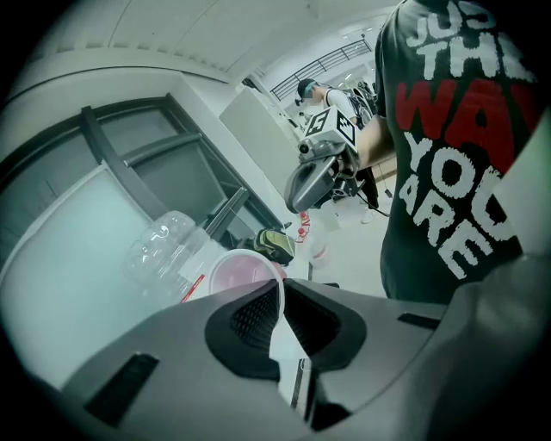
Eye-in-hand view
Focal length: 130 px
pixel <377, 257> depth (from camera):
101.1 centimeters
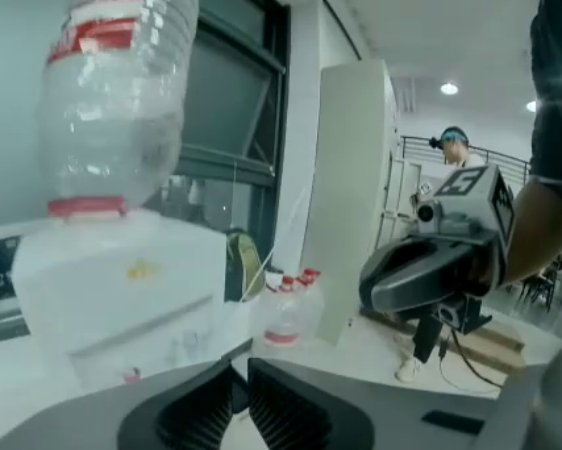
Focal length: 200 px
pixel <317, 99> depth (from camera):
127.5 centimeters
